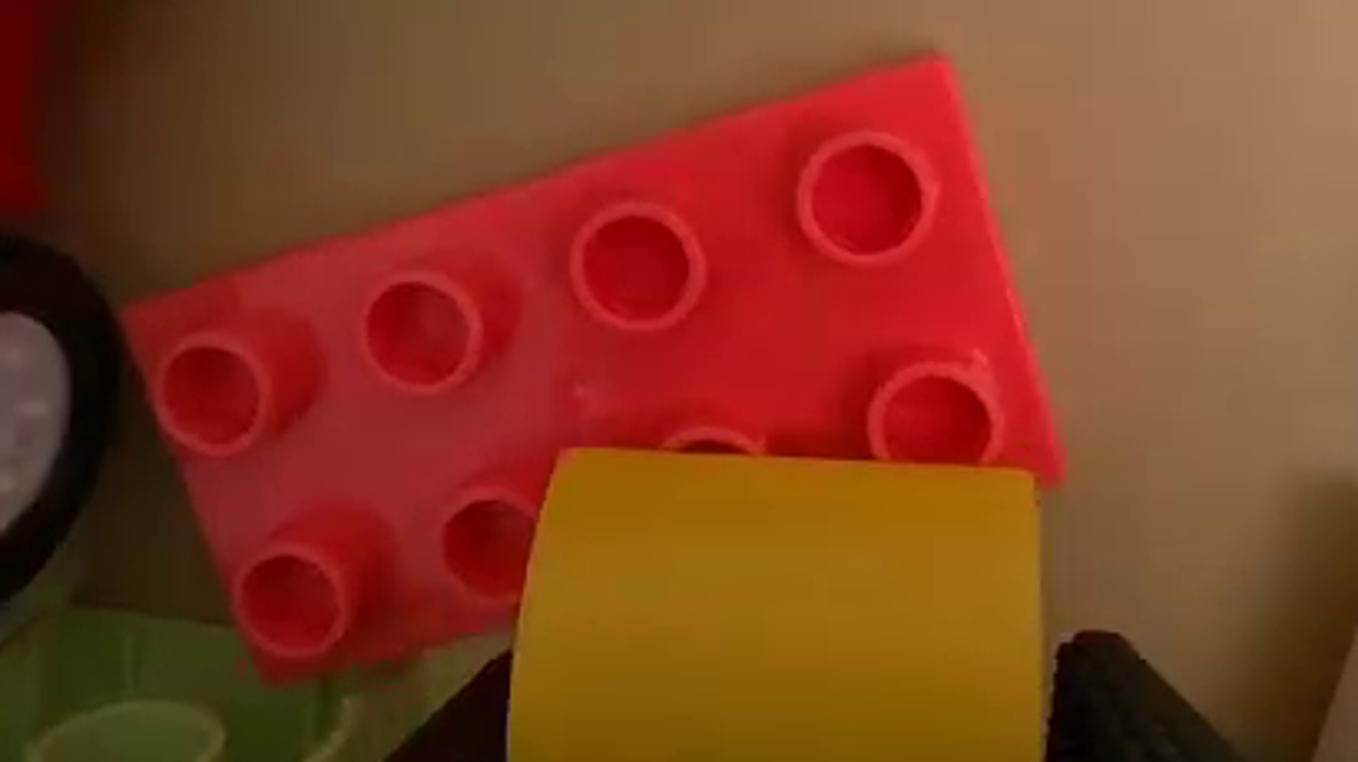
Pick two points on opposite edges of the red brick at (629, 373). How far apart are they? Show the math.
Actual size ~ 6.2 cm
Opposite edges: (192, 502), (1002, 263)
Size in pixels = sqrt((1002 - 192)**2 + (502 - 263)**2) = 845 px
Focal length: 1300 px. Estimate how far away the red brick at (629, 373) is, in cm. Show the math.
Depth = focal length * actual size / size in pixels = 1300 * 6.2 / 845 = 9.5 cm
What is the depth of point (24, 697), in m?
0.097
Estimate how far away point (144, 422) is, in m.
0.107
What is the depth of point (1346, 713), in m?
0.097
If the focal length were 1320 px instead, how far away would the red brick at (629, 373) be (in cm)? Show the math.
Depth = focal length * actual size / size in pixels = 1320 * 6.2 / 845 = 9.7 cm
